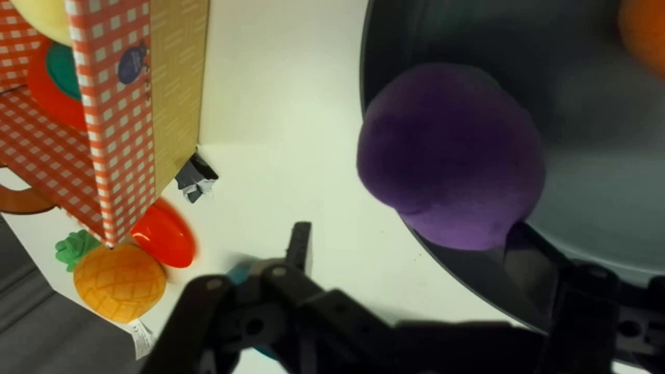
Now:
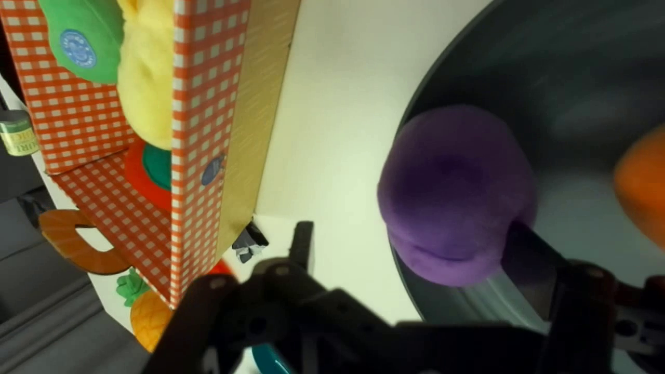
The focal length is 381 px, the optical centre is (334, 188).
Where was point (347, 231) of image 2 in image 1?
[302, 148]
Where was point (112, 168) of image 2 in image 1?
[21, 101]
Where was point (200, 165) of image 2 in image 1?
[113, 53]
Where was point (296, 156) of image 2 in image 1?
[237, 64]
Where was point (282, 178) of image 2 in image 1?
[225, 95]
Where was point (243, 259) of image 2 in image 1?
[192, 199]
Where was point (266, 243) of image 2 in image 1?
[215, 177]
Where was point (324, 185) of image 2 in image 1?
[272, 95]
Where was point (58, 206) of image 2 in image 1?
out of view
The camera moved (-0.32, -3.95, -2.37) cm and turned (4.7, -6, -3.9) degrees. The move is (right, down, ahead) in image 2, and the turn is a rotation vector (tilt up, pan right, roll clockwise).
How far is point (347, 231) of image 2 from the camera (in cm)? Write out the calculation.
Same point in image 1: (302, 148)
Lens distortion: small
Corrected for the turn = (302, 148) rotated by (-4.7, 6, 3.9) degrees = (344, 179)
Disparity in y = 179 - 231 = -52 px
Pixels from centre = 179 - 188 = -9 px
Depth = (focal length * move down - pixels from centre * move ahead) / disparity = (381 * (-3.95) - (-9) * (-2.37)) / (-52) = (-1504.95 - 21.33) / (-52) = -1526.28 / (-52) = 29.4 cm
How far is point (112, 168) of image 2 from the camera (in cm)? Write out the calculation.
Same point in image 1: (21, 101)
Lens distortion: small
Corrected for the turn = (21, 101) rotated by (-4.7, 6, 3.9) degrees = (92, 121)
Disparity in y = 121 - 168 = -47 px
Pixels from centre = 121 - 188 = -67 px
Depth = (focal length * move down - pixels from centre * move ahead) / disparity = (381 * (-3.95) - (-67) * (-2.37)) / (-47) = (-1504.95 - 158.79) / (-47) = -1663.74 / (-47) = 35.4 cm
